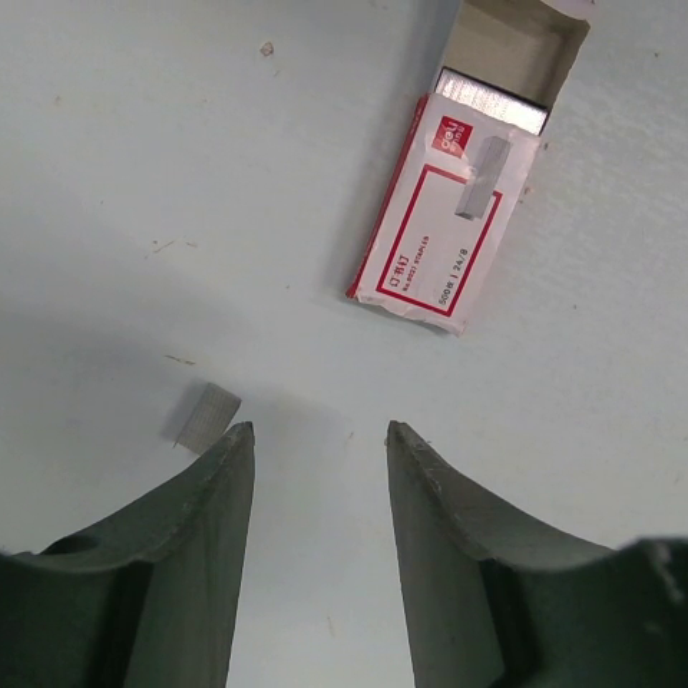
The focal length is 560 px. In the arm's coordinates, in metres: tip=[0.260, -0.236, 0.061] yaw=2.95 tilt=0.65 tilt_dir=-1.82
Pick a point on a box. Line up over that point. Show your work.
Box: at (472, 144)
Going straight down, the gripper lands at: (315, 370)
Offset right in the image ≈ 0.047 m
Offset up in the image ≈ 0.072 m
Image right, in the arm's axes = (cos(yaw), sin(yaw)) = (cos(2.95), sin(2.95)) = (-0.982, 0.190)
Image up, in the arm's axes = (-sin(yaw), cos(yaw)) = (-0.190, -0.982)
Move = offset right * image right + offset up * image up = 0.047 * (-0.982, 0.190) + 0.072 * (-0.190, -0.982) = (-0.060, -0.062) m
Target = tip + move = (0.260, -0.236) + (-0.060, -0.062) = (0.200, -0.298) m
Distance to move = sqrt((-0.060)^2 + (-0.062)^2) = 0.086 m
Already lined up (within 0.02 m)? 0.086 >= 0.02, so no
